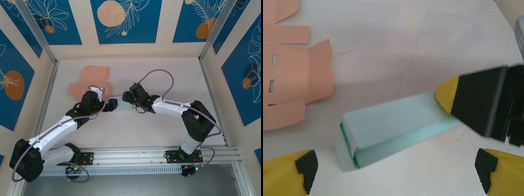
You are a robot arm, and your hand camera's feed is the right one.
Q1. Give the depth of the spot at pixel (273, 49) relative to the camera. [millimetres]
A1. 237 mm

Q2. Give me the range from the camera to the paper box at (393, 130). [millimetres]
A2. 134 mm

Q3. Work out whether the spot at pixel (395, 139) or the spot at pixel (467, 10) is the more distant one.
A3. The spot at pixel (467, 10)

Q4. I need to know if the spot at pixel (313, 31) is closer than 100 mm to the camera. (Y/N)
A4. N

Q5. Is it the spot at pixel (376, 166) or the spot at pixel (455, 83) that's farther from the camera?
A5. The spot at pixel (376, 166)

Q6. Any idea how far the paper box at (393, 130) is from the spot at pixel (455, 83)? [millimetres]
A6. 70 mm

